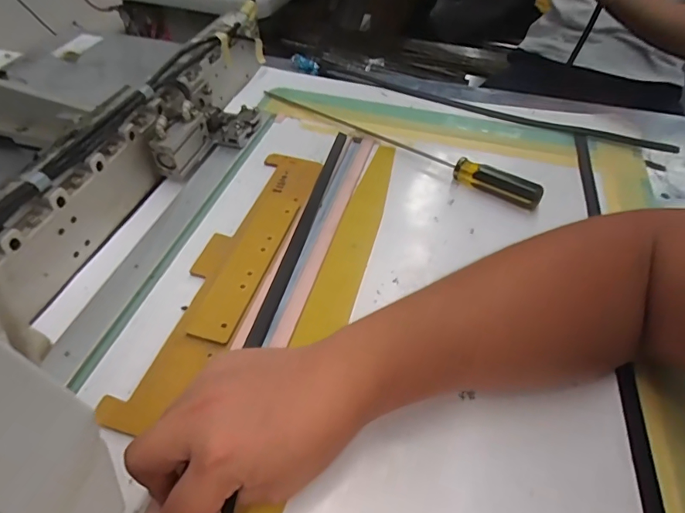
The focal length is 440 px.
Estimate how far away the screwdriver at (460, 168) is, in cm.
53.1
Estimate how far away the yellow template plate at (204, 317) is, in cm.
40.4
